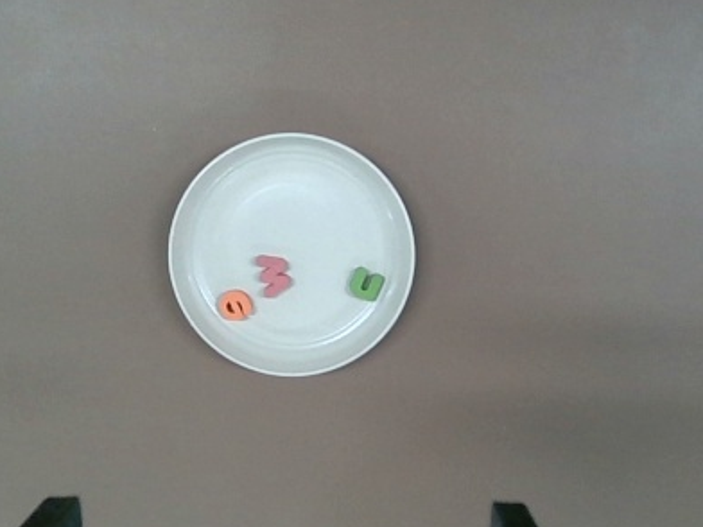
Query: I want to know how far the surface at (2, 2) is from the camera.
Options: 10.2 inches | 21.5 inches
Result: 21.5 inches
Query: Measure the straight-line distance from the beige plate located at (293, 174) to the surface at (599, 406).
Options: 3.0 inches | 8.0 inches | 13.1 inches | 4.9 inches
Result: 13.1 inches
Query: Give me the depth of the surface at (171, 185).
Options: 22.5 inches | 43.9 inches
Result: 22.5 inches
